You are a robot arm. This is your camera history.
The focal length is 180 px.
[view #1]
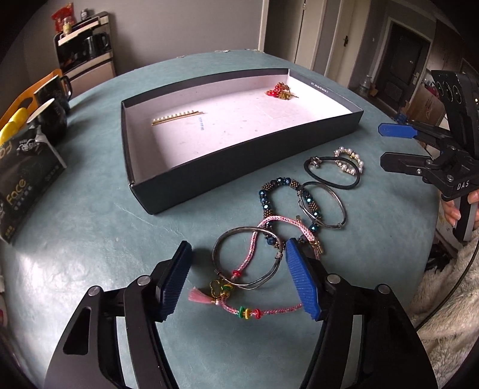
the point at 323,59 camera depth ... 1.779 meters
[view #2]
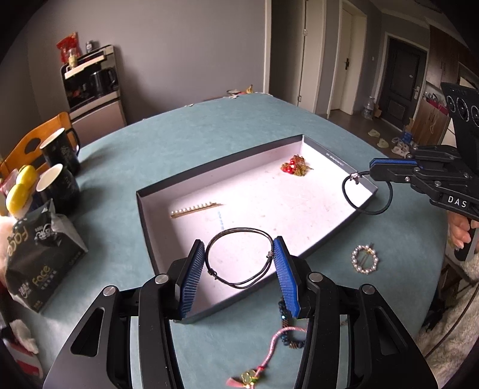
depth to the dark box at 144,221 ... 0.192 meters
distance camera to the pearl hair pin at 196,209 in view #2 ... 0.238 meters
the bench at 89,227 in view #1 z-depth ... 0.126 meters
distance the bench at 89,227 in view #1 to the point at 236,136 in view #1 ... 0.178 meters
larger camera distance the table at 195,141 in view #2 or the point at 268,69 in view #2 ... the point at 268,69 in view #2
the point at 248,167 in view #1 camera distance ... 0.160 meters
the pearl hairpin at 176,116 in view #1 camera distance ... 0.216 meters
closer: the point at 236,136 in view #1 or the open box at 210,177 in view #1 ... the open box at 210,177 in view #1
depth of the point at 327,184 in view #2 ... 0.274 meters
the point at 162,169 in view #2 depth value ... 0.310 meters
